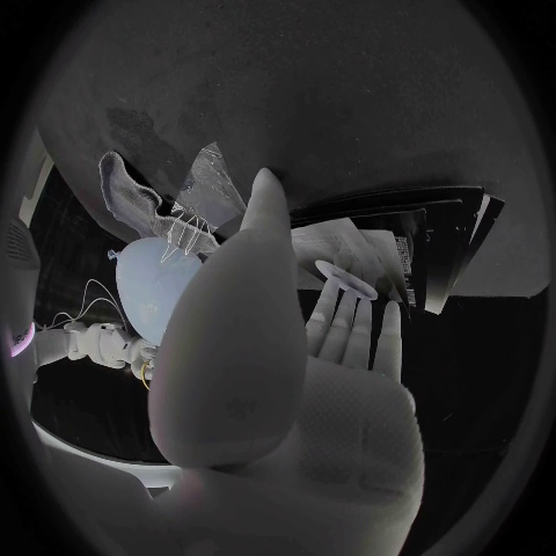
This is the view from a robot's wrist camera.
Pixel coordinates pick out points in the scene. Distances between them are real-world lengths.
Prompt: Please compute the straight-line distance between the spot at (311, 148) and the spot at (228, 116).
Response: 51 millimetres

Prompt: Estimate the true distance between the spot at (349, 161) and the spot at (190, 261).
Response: 283 millimetres

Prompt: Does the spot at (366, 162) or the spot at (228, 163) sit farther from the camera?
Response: the spot at (228, 163)

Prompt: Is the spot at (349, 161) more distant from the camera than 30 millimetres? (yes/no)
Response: yes

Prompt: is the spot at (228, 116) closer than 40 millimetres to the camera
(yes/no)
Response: no

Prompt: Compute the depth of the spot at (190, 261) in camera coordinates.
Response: 268 millimetres

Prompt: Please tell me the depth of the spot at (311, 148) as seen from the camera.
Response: 79 millimetres

